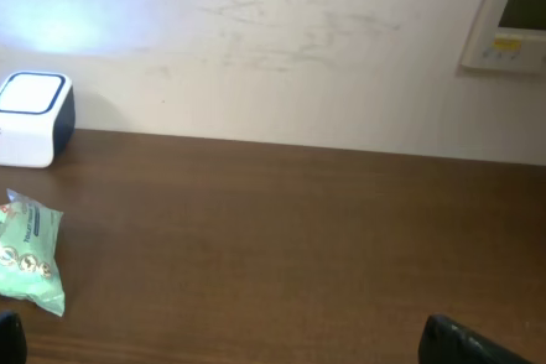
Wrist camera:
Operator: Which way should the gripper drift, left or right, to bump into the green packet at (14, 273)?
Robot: left
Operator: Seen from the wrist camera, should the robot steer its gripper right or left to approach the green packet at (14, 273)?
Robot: left
